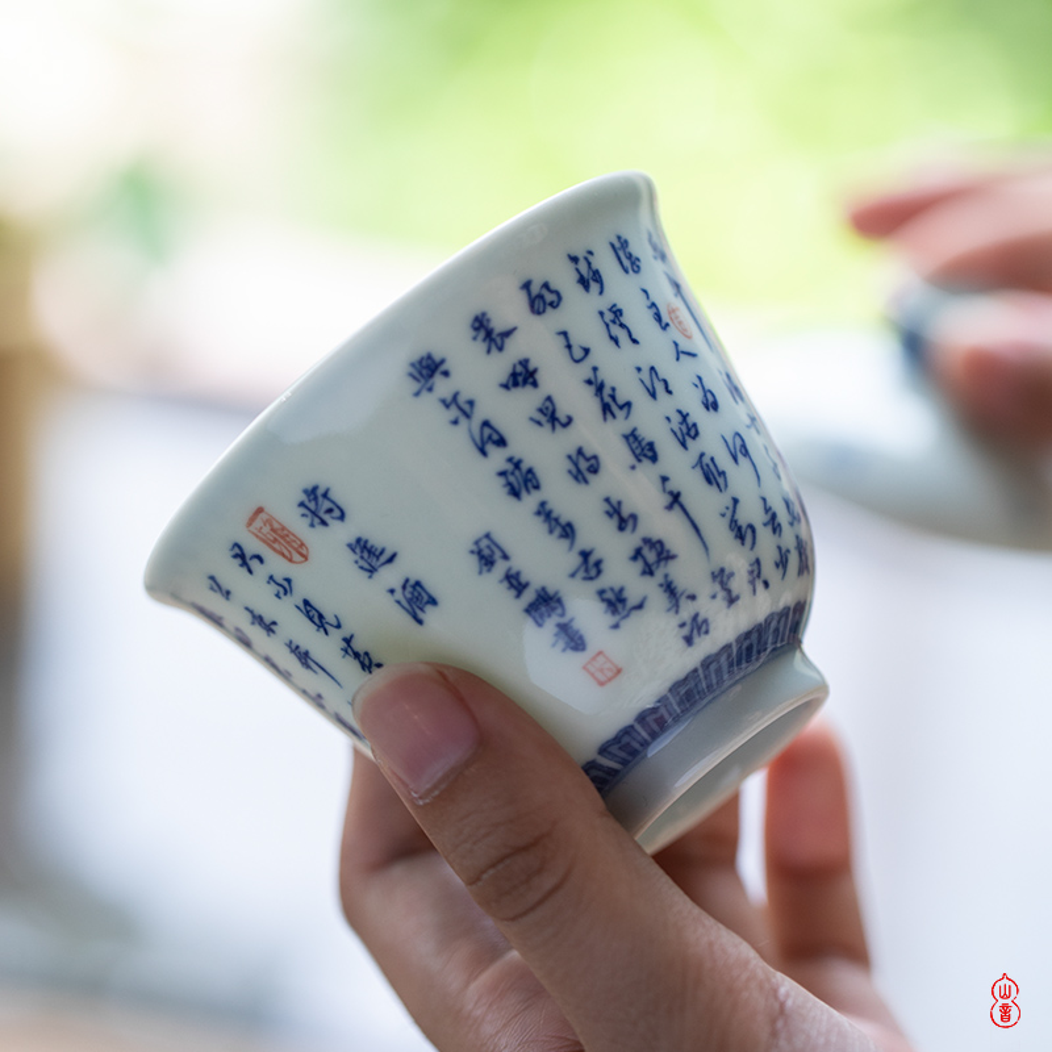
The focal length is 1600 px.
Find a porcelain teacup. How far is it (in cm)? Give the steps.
Location: (530, 514)
Edges: (262, 414), (804, 620)
Size in the image = √((804 - 262)² + (620 - 414)²) = 580 px
Real size ≈ 6.1 cm
Depth = focal length × real size / size in the image = 1600 × 6.1 / 580 = 16.8 cm
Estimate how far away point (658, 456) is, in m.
0.169
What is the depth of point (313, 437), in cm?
16.0
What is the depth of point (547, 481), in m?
0.164
